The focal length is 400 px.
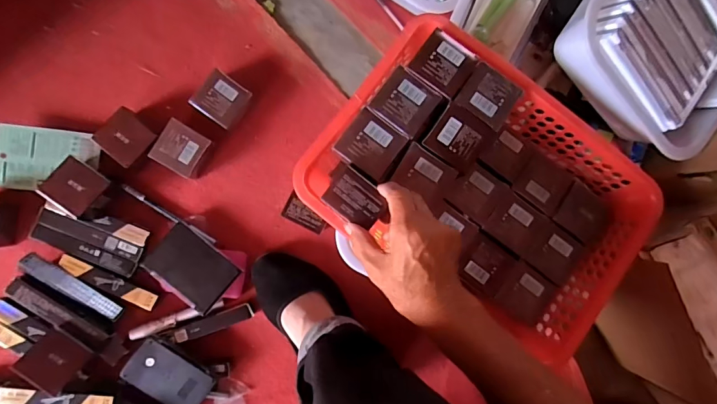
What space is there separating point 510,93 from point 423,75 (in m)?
0.090

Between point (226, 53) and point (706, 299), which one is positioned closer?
point (706, 299)

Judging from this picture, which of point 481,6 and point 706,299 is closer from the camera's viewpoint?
point 706,299

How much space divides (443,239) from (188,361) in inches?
13.99

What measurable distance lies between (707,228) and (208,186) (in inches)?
23.06

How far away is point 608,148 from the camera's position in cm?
42.5

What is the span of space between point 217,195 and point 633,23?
0.496 meters

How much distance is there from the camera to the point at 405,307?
325 millimetres

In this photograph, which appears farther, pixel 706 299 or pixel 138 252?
pixel 138 252

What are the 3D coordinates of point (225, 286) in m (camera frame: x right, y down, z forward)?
(-0.164, 0.105, 0.498)

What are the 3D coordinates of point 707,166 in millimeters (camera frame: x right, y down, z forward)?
(368, -38, 425)

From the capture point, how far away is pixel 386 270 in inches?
13.00

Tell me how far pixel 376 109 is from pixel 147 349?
1.267 feet

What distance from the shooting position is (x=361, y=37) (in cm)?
53.9

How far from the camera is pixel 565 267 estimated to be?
0.437m

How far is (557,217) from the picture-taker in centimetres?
43.8

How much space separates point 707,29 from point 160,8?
2.058ft

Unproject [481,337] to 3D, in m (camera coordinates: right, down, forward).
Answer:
(0.097, 0.106, 0.317)

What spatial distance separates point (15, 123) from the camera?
0.483 m

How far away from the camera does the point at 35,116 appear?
493 millimetres

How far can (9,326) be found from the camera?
47.0 cm
